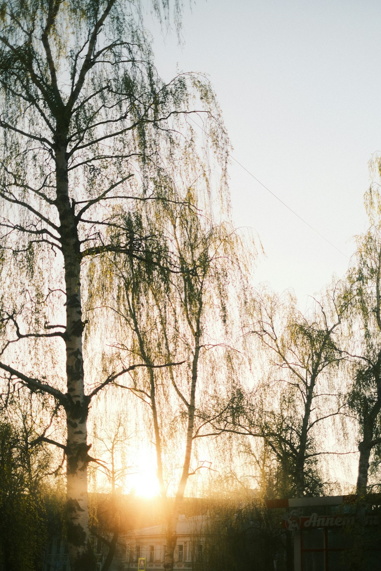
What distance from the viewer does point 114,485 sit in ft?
83.7

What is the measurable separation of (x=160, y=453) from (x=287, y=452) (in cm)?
754

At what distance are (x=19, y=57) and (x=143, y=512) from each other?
157ft

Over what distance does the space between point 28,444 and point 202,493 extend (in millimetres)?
14807

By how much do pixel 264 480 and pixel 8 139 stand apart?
17842mm

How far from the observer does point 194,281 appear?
24.9ft

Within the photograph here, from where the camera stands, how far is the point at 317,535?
61.1 ft

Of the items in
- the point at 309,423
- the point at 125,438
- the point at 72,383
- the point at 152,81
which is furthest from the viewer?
the point at 309,423

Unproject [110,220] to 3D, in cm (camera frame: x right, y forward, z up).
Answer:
(-109, 737, 89)

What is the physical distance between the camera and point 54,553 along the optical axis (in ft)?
216

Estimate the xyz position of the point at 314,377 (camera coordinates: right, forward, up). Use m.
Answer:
(4.37, 19.12, -3.24)

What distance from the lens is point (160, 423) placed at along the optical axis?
44.6 feet

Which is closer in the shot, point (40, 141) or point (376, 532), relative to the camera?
point (40, 141)

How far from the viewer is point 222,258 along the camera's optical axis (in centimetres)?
1028

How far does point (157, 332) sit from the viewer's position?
7.55 m

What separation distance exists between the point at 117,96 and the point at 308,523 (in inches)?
626

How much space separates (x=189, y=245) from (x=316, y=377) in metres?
12.1

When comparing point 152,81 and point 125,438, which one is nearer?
point 152,81

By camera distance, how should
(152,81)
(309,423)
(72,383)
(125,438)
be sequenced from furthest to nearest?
(309,423)
(125,438)
(152,81)
(72,383)

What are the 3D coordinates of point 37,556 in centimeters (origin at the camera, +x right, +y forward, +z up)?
(-611, 2164, -1083)

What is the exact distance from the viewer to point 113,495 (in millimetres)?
29156

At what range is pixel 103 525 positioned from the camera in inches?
1368

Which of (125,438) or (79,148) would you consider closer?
(79,148)
